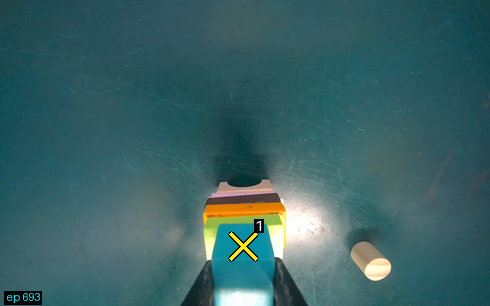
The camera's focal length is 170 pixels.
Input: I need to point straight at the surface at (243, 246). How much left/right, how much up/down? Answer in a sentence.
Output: The sideways and vertical offset from the gripper's axis to the surface at (243, 246) is 0.2 centimetres right and 1.5 centimetres up.
